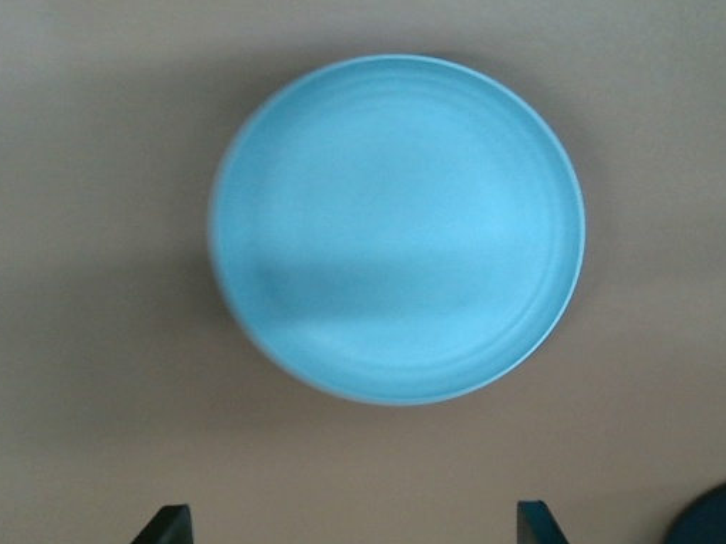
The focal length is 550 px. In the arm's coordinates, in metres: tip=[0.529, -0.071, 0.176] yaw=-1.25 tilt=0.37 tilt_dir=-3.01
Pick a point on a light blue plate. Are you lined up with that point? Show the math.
Light blue plate: at (398, 286)
Going straight down, the gripper lands at: (393, 268)
Offset right in the image ≈ 0.003 m
Offset up in the image ≈ -0.012 m
Image right, in the arm's axes = (cos(yaw), sin(yaw)) = (cos(-1.25), sin(-1.25)) = (0.315, -0.949)
Image up, in the arm's axes = (-sin(yaw), cos(yaw)) = (0.949, 0.315)
Move = offset right × image right + offset up × image up = 0.003 × (0.315, -0.949) + (-0.012) × (0.949, 0.315) = (-0.010, -0.007) m
Target = tip + move = (0.529, -0.071) + (-0.010, -0.007) = (0.519, -0.078) m
Length of the move = √((-0.010)² + (-0.007)²) = 0.012 m
Lined up (within 0.02 m)? 0.012 < 0.02, so yes
